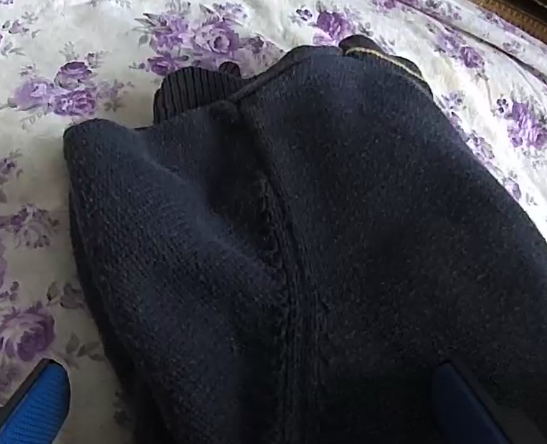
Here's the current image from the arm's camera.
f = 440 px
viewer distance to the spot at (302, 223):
5.5 in
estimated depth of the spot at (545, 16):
19.9 in
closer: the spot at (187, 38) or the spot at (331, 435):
the spot at (331, 435)
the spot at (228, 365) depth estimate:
4.4 in
